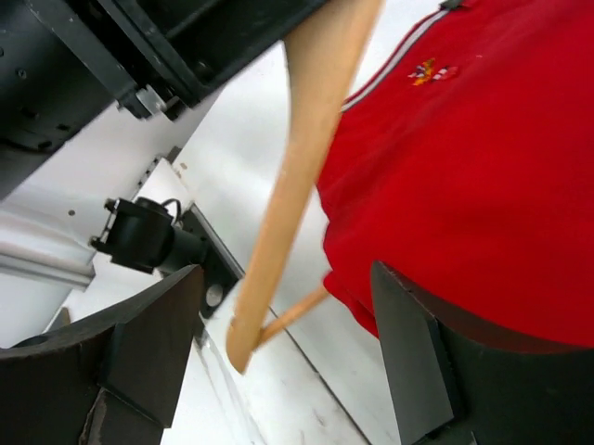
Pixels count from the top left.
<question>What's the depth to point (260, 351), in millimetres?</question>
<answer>403 mm</answer>
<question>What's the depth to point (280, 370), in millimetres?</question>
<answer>377 mm</answer>
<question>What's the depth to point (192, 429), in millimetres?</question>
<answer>423 mm</answer>
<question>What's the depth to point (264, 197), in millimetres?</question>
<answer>501 mm</answer>
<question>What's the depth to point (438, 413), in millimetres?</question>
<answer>80 mm</answer>
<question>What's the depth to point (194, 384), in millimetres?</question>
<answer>448 mm</answer>
